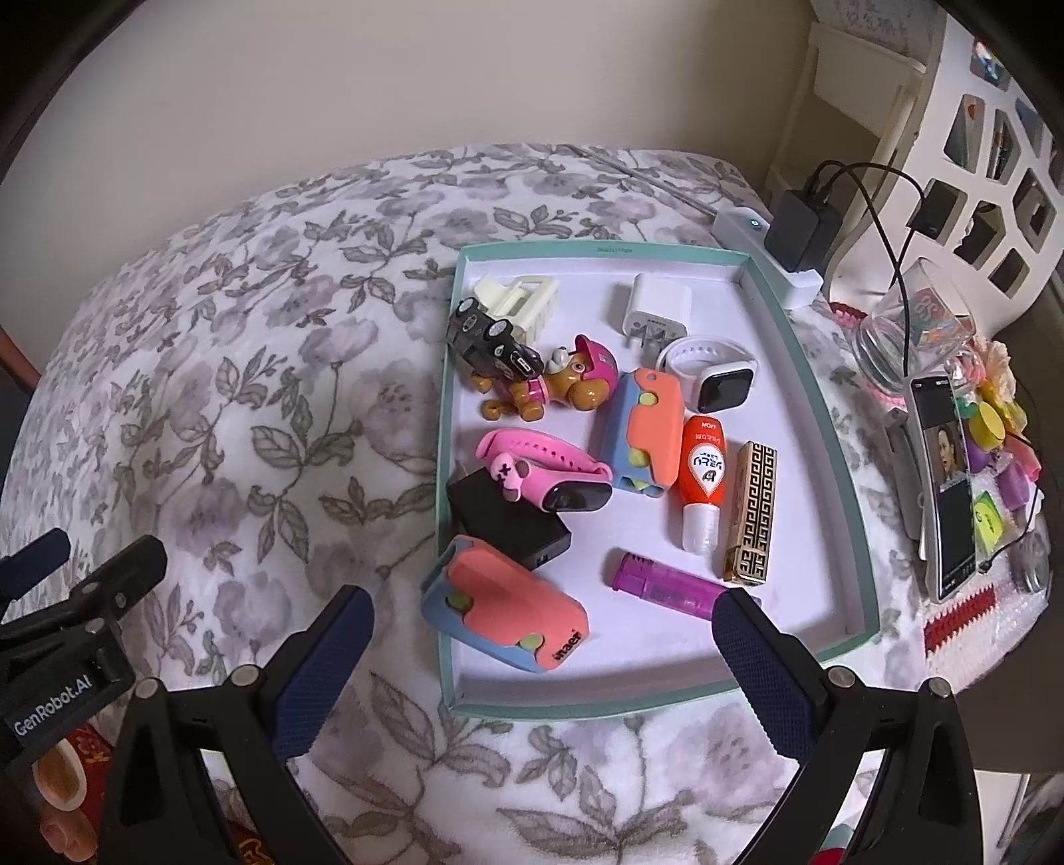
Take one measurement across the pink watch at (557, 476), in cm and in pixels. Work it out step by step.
Physical size ≈ 6.8 cm
Opposite edges: (477, 449), (611, 494)
Size in the image = √((611 − 477)² + (494 − 449)²) = 141 px
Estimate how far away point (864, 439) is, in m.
0.238
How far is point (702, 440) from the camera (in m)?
0.210
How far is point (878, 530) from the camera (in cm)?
21.0
